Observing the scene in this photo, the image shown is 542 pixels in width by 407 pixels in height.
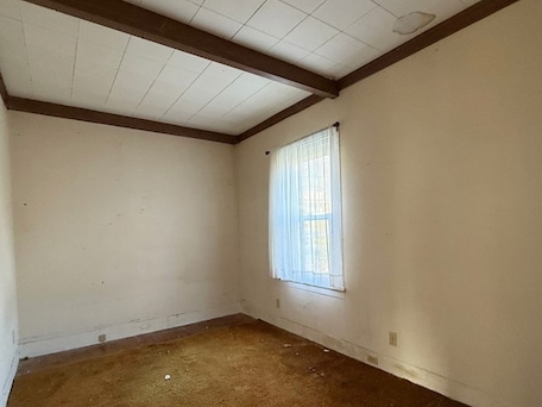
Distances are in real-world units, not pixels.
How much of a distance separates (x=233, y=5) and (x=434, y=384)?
9.35ft

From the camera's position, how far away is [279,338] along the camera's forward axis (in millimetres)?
3417

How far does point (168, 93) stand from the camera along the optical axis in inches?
128

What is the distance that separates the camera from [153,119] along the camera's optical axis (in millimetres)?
4004

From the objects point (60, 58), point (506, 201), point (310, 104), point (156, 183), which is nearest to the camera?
point (506, 201)

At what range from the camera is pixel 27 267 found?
3.26 metres

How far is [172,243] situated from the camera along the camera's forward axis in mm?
4113

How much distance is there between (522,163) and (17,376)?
164 inches

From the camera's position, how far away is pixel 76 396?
2.34 meters

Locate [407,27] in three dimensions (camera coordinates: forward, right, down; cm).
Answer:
(228, 93, -118)

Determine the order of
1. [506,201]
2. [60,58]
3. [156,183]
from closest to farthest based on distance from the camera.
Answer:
[506,201] < [60,58] < [156,183]

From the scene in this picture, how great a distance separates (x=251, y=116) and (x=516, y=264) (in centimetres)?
304

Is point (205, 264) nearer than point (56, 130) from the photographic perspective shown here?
No

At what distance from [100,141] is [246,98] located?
1.75 metres

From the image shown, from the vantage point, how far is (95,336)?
3485 millimetres

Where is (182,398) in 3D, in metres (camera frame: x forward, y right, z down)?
(2.26, -0.66, 1.45)

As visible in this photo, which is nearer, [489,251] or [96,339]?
[489,251]

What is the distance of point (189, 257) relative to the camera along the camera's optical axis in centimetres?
421

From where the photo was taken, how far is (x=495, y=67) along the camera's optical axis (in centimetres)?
200

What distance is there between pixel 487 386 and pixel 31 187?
4.29m

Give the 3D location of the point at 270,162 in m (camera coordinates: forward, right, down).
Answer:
(3.95, 0.00, -0.48)

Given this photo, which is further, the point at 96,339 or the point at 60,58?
the point at 96,339

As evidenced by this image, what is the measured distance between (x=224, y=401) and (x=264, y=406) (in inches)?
12.0
